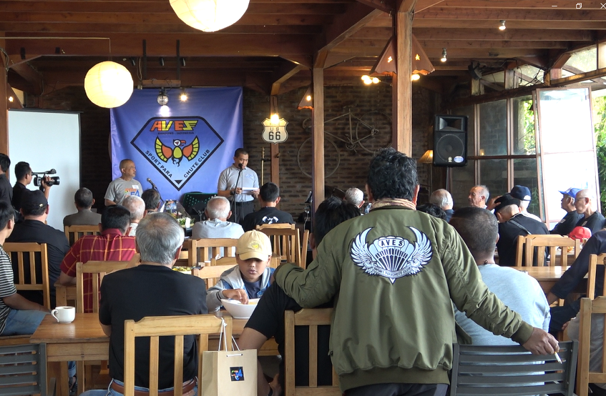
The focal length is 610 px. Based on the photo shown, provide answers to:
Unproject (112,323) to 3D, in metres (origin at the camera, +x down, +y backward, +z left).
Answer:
(0.46, -2.21, 0.69)

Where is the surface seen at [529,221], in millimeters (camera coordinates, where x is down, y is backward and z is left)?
(189, -4902, -1819)

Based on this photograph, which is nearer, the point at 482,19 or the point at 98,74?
the point at 98,74

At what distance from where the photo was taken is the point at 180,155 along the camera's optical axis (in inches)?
377

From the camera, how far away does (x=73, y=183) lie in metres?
8.50

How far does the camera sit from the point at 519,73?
31.3 feet

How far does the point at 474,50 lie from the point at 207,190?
4547 mm

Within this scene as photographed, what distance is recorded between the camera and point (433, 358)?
1.85 m

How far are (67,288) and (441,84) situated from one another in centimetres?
917

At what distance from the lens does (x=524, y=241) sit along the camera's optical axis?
4555 mm

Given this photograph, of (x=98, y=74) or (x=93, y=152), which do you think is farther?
(x=93, y=152)

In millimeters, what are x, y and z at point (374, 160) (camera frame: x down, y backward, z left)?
(-131, -2119, -247)

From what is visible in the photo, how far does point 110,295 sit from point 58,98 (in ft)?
30.5

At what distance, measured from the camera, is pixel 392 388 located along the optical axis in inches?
73.9

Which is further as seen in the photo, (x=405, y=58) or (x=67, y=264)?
(x=405, y=58)

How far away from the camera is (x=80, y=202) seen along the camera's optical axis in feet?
18.1

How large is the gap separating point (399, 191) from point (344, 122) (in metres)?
9.53

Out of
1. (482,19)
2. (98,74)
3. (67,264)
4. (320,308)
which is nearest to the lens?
(320,308)

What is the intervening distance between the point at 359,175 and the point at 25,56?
20.4 feet

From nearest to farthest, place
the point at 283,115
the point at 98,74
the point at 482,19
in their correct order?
the point at 98,74 < the point at 482,19 < the point at 283,115

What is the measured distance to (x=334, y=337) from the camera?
1.92 metres

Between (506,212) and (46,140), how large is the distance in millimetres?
6166

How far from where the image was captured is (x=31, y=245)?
12.6 feet
